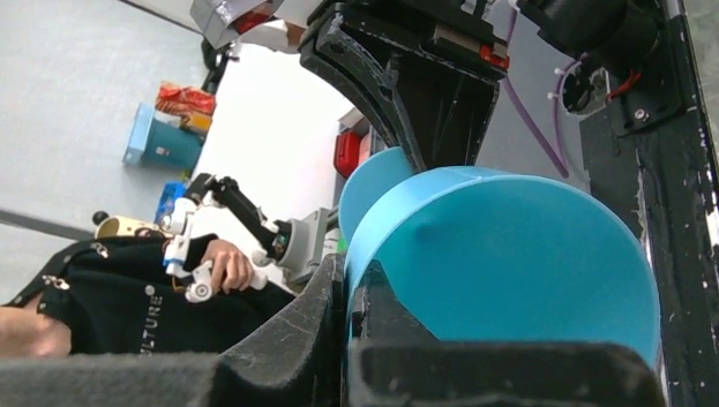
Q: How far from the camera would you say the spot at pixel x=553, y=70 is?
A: 63.0 cm from the camera.
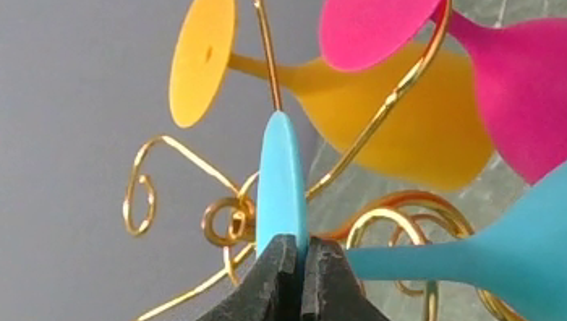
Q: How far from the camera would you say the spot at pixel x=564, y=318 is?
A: 16.6 cm from the camera.
